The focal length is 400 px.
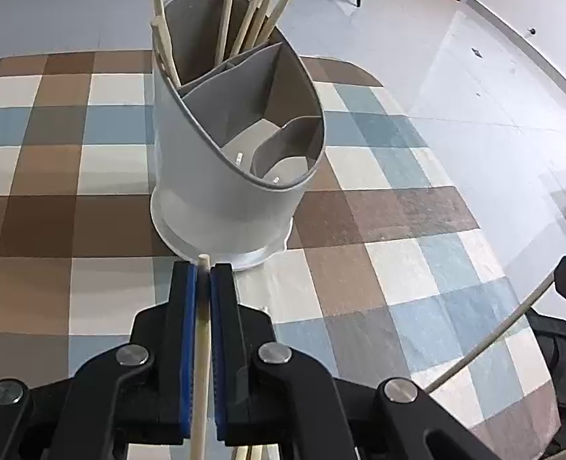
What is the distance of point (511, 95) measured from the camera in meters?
1.63

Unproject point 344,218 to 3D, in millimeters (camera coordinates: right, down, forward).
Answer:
(57, -9, 374)

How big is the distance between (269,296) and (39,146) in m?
0.25

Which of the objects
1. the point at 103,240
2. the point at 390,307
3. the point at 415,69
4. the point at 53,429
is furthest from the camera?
the point at 415,69

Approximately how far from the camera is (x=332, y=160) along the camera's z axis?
418 mm

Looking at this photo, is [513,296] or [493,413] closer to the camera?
[493,413]

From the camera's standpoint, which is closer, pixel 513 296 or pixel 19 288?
pixel 19 288

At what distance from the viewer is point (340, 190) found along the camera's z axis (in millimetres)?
394

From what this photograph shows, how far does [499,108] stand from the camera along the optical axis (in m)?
1.48

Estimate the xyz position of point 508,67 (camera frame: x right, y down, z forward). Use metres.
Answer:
(1.321, -0.834, 1.892)

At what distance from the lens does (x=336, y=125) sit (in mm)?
459

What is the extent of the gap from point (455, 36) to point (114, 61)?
2076mm

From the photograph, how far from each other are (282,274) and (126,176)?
0.521 ft

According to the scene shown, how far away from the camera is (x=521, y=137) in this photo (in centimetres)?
138.8

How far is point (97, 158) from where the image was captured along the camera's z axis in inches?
13.10

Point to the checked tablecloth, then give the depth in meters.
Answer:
(44, 229), 0.276 meters

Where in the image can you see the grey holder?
(234, 149)

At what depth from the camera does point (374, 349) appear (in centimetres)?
30.2

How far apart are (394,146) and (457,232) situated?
130 mm
